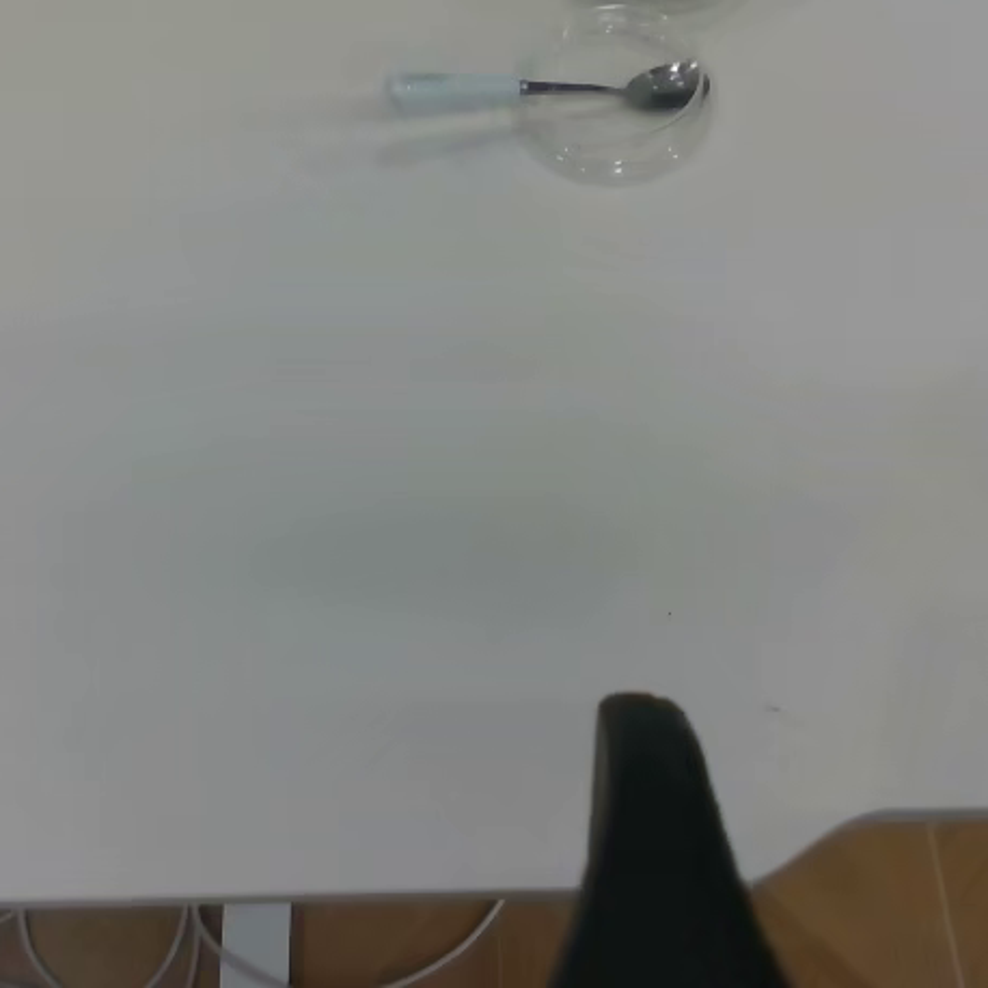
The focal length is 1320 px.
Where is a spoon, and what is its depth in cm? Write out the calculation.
Position in the image: (663, 87)
Endpoints: (391, 99), (708, 84)
Span in pixels = sqrt((708 - 391)^2 + (99 - 84)^2) = 317 px
Real span ≈ 13.8 cm
Depth = focal length * real span / span in pixels = 1320 * 13.8 / 317 = 57.5 cm
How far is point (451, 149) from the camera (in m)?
0.574
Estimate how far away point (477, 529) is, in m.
0.497
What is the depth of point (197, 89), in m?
0.594
